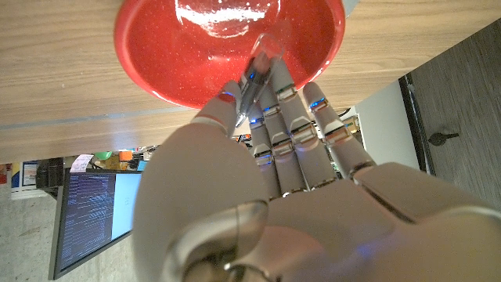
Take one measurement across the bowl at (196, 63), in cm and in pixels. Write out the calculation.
Real size ≈ 15.3 cm
Edges: (117, 54), (335, 54)
Size in the image = 335 - 117 = 218 px
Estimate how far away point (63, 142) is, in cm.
41.7
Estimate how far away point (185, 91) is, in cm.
18.6
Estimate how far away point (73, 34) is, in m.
0.152
